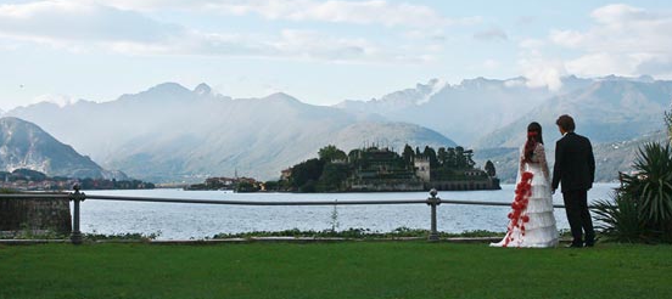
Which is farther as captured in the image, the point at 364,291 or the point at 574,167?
the point at 574,167

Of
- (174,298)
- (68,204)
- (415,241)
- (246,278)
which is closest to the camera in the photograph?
(174,298)

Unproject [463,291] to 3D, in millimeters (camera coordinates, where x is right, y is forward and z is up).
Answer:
(1417, 11200, -1580)

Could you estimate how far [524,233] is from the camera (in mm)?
17401

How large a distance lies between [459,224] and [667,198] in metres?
43.9

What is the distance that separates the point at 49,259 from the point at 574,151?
8.79 meters

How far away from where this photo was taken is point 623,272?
13.0 meters

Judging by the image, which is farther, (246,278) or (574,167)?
(574,167)

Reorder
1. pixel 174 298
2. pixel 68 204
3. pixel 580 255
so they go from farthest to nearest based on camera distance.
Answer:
pixel 68 204 → pixel 580 255 → pixel 174 298

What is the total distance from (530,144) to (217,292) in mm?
8113

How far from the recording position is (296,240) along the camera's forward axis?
1903cm

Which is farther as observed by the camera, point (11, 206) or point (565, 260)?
point (11, 206)

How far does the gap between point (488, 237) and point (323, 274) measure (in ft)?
23.3

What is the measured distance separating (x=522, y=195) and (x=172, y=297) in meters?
8.46

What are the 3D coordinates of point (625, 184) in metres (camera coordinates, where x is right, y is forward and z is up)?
(5.57, 19.44, -0.67)

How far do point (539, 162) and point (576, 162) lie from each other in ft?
2.47

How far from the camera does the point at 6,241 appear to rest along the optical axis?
18457mm

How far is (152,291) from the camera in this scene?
1143 cm

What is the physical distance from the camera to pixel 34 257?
15526 mm

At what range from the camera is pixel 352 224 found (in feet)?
192

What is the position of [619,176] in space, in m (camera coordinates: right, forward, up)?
(5.40, 19.21, -0.52)

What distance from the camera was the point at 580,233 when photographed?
678 inches

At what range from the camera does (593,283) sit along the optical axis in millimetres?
11803
